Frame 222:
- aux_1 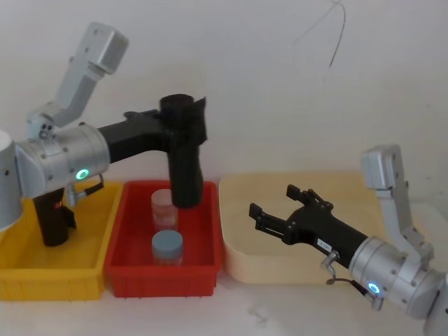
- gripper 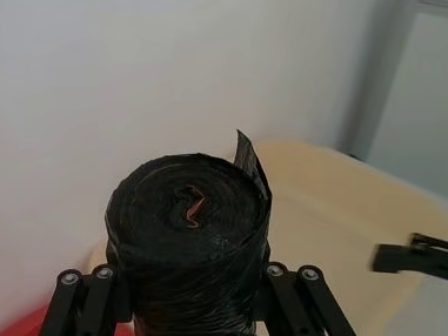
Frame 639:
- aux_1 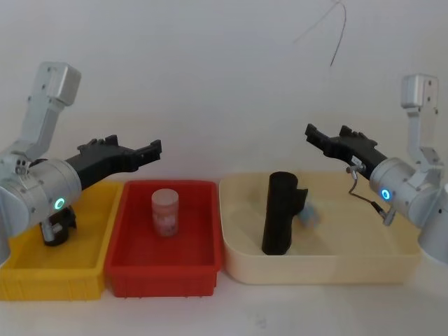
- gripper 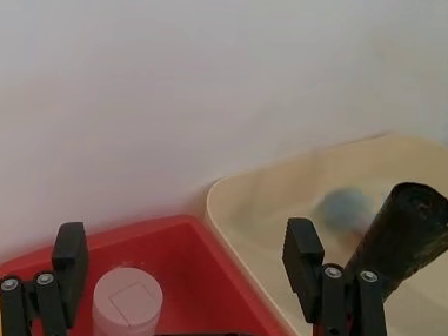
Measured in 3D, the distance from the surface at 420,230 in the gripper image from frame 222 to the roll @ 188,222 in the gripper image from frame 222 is 59.3 centimeters.
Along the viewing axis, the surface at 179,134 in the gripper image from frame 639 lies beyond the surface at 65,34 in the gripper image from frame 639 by 11.8 centimeters.
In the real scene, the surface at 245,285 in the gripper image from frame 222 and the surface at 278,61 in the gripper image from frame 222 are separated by 51.6 centimeters, point to point.
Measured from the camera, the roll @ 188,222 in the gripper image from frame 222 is 14.8 centimeters away.
